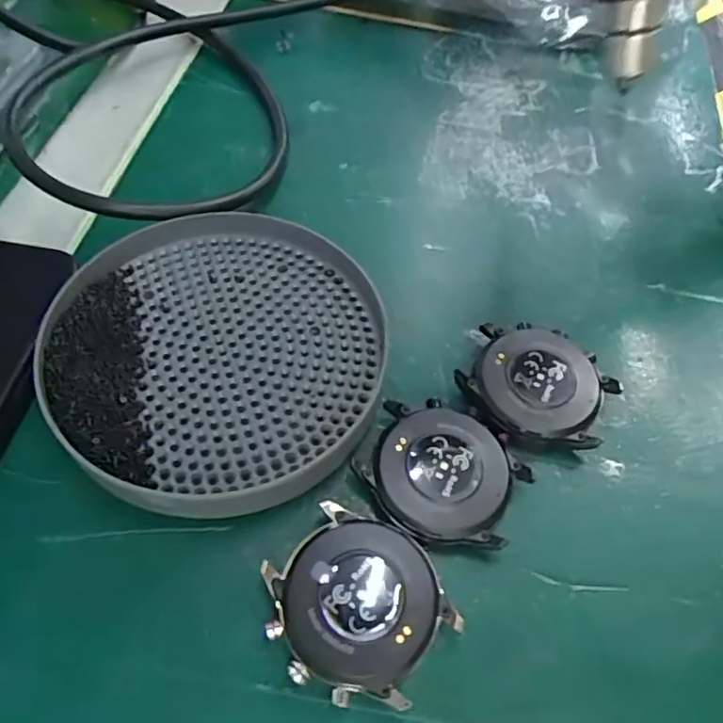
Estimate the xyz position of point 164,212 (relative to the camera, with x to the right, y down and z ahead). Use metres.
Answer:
(-0.075, -0.057, 0.227)

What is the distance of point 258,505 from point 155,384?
0.179ft

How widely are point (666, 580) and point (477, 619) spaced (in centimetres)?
6.2

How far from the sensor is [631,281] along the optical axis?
24.8cm

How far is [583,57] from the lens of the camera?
1.101ft

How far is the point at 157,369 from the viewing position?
0.205 m

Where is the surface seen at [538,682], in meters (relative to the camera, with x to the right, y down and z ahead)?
(0.049, 0.090, 0.168)

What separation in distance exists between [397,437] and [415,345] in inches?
1.77

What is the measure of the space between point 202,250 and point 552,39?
0.819 feet

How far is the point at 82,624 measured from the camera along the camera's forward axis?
0.559 feet

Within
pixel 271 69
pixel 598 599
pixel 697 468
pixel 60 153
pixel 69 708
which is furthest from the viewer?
pixel 271 69

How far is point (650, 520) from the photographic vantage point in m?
0.195

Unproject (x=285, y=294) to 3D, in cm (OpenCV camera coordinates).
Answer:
(-2.9, -2.5, 22.6)

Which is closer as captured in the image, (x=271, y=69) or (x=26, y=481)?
(x=26, y=481)

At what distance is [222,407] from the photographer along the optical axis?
199 mm

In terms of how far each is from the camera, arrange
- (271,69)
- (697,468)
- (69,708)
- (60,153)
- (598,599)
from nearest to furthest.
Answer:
(69,708)
(598,599)
(697,468)
(60,153)
(271,69)

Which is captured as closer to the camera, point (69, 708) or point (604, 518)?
point (69, 708)

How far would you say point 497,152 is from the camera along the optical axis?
29.1cm

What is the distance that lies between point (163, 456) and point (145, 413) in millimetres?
17

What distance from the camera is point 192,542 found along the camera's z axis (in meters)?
0.182

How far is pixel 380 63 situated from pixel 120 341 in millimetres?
223

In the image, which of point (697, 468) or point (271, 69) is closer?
point (697, 468)

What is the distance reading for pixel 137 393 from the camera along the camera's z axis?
199 mm
